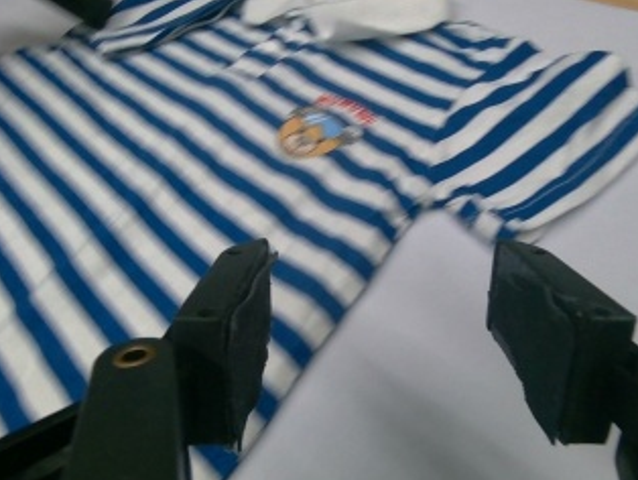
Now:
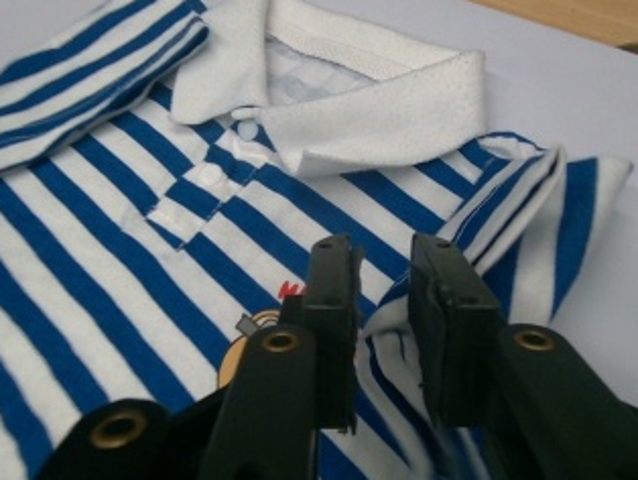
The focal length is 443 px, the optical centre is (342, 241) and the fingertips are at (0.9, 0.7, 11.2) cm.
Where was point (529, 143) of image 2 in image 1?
[478, 25]
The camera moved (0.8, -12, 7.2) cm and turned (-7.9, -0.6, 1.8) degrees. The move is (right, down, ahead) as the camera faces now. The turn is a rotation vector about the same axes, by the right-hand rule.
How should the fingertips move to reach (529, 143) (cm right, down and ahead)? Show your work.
Same point in image 1: (478, 25)
Lens distortion: small
Without the rotation = (478, 25) rotated by (7.9, 0.6, -1.8) degrees = (486, -62)
Shift in y = -62 − 143 = -205 px
Pixels from centre = -62 − 241 = -303 px
Depth = (focal length × move down − pixels from centre × move ahead) / shift = (443 × (-12) − (-303) × 7.2) / (-205) = (-5316 − (-2181.6)) / (-205) = -3134.4 / (-205) = 15.3 cm
Right of the camera = (x − centre x) × depth / focal length = (529 − 342) × 15.3 / 443 = 6.5 cm
Down from the camera = (y − centre y) × depth / focal length = (143 − 241) × 15.3 / 443 = -3.4 cm
From the fingertips = (right, down, depth) − fingertips = (6.5, -3.4, 15.3) − (0.9, 0.7, 11.2) = (5.6, -4.1, 4.1) cm
If I closed now, would that point be between the fingertips? no
